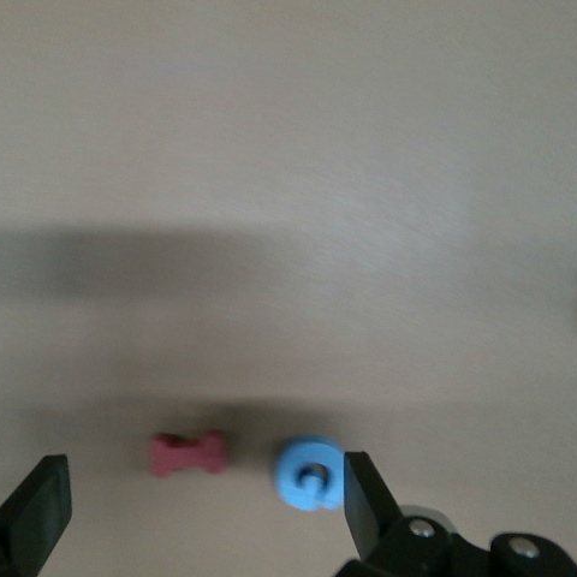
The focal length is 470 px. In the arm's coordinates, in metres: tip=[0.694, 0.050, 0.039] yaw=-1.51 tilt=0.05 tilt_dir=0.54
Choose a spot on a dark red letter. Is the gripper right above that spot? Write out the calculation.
Dark red letter: pixel (189, 452)
Going straight down, the gripper lands at: (215, 415)
Error right in the image ≈ -0.011 m
Error up in the image ≈ -0.013 m
Image right, in the arm's axes = (cos(yaw), sin(yaw)) = (cos(-1.51), sin(-1.51)) = (0.061, -0.998)
Image up, in the arm's axes = (-sin(yaw), cos(yaw)) = (0.998, 0.061)
Move = error right × image right + error up × image up = -0.011 × (0.061, -0.998) + (-0.013) × (0.998, 0.061) = (-0.014, 0.010) m
Target = tip + move = (0.694, 0.050) + (-0.014, 0.010) = (0.680, 0.060) m
Distance to move = √((-0.014)² + 0.010²) = 0.017 m
Lined up (within 0.02 m)? 0.017 < 0.02, so yes
